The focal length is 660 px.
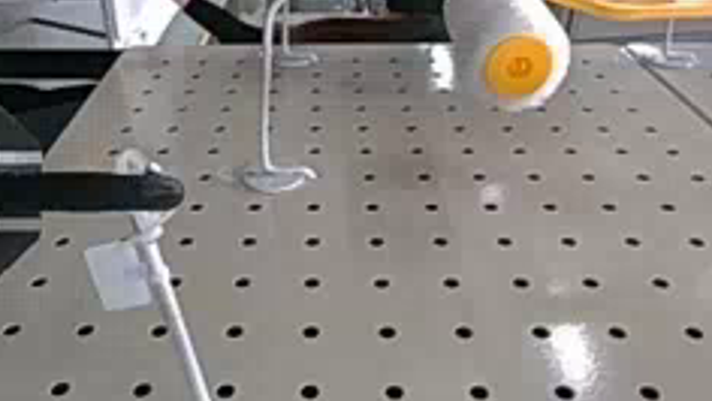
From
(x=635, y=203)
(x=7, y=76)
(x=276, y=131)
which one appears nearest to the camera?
(x=635, y=203)

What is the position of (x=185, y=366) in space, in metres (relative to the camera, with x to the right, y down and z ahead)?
(-0.047, 0.046, 0.178)

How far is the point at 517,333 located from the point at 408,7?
0.247 meters

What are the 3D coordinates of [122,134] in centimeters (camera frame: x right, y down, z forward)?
(-14.2, -4.0, 38.7)

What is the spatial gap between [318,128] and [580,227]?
0.165 m

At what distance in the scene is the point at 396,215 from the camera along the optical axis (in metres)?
0.321

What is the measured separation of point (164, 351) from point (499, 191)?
188 mm

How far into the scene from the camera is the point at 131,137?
1.262ft

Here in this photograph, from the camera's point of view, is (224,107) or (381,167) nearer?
(381,167)

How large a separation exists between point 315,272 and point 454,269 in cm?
6.0

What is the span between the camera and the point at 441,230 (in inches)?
12.27

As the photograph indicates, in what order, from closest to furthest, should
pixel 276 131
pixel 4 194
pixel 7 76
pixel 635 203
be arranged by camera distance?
pixel 4 194, pixel 635 203, pixel 276 131, pixel 7 76

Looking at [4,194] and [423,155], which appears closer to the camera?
[4,194]

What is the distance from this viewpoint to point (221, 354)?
239 millimetres

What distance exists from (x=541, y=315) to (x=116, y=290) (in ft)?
0.547

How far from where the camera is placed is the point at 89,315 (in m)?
0.254

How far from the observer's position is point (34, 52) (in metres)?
0.513

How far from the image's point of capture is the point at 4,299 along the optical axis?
0.853 feet

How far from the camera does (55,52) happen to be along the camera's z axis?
1.683 feet

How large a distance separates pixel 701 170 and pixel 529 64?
0.159m

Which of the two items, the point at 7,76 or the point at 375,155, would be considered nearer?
the point at 375,155

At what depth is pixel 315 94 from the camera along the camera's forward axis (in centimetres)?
44.4

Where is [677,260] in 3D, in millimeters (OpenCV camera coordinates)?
(139, 26, 296)
